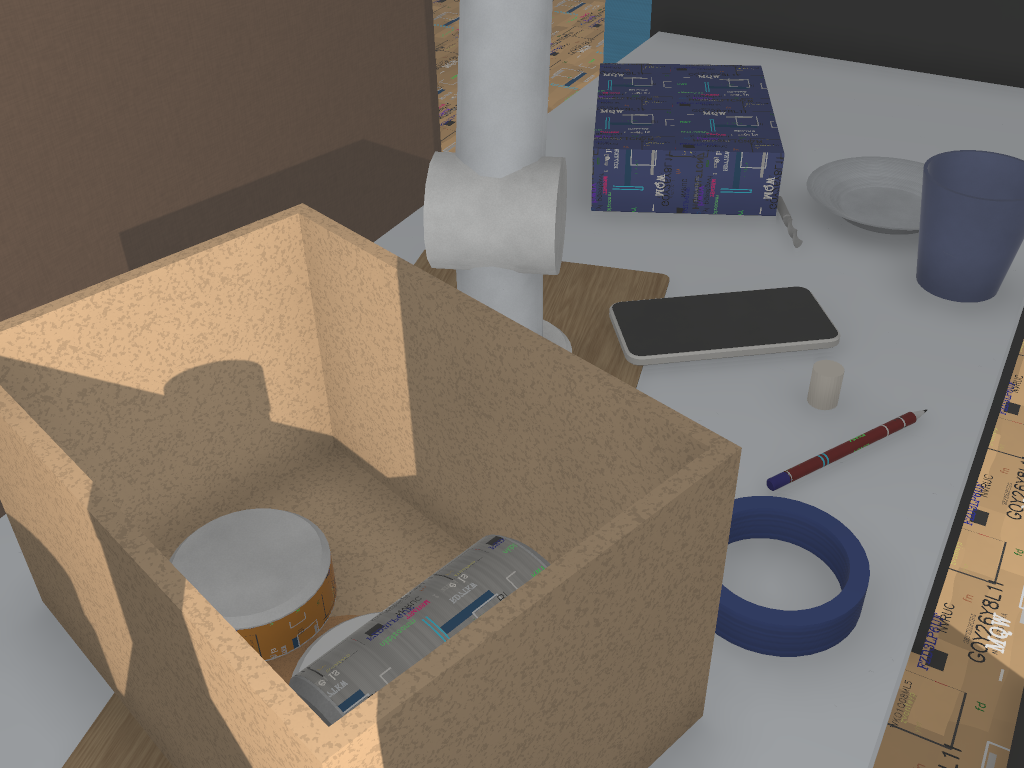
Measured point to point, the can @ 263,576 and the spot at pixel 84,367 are 14 centimeters apart.
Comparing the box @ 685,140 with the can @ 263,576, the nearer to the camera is the can.
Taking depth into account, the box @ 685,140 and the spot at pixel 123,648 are 65 centimeters apart.
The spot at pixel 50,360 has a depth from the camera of 51 centimeters.
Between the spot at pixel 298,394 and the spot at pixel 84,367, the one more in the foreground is the spot at pixel 84,367.
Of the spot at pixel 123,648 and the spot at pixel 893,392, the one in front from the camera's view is the spot at pixel 123,648.
